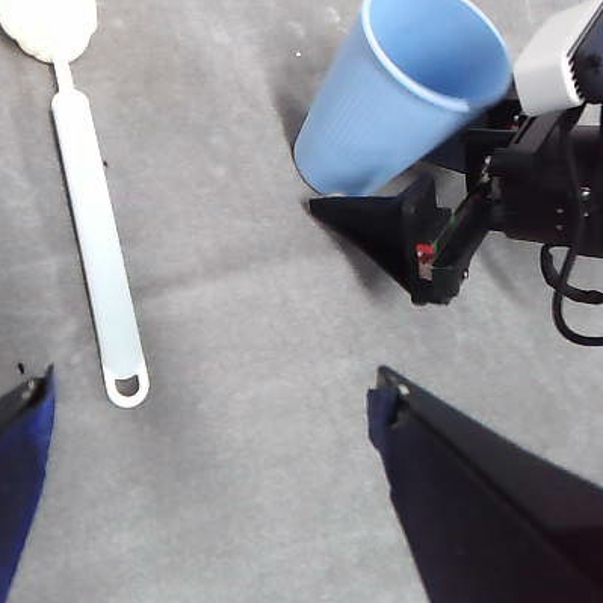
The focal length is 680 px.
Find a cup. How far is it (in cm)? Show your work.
Location: (399, 85)
Opposite edges: (332, 65), (461, 128)
Size in the image = √((461 − 332)² + (128 − 65)²) = 144 px
Real size ≈ 7.0 cm
Distance = focal length × real size ÷ size in the image = 680 × 7.0 ÷ 144 = 33.1 cm
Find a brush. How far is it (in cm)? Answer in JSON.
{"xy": [91, 238], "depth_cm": 32.3}
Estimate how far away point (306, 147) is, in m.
0.39
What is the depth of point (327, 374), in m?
0.35
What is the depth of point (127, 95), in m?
0.39
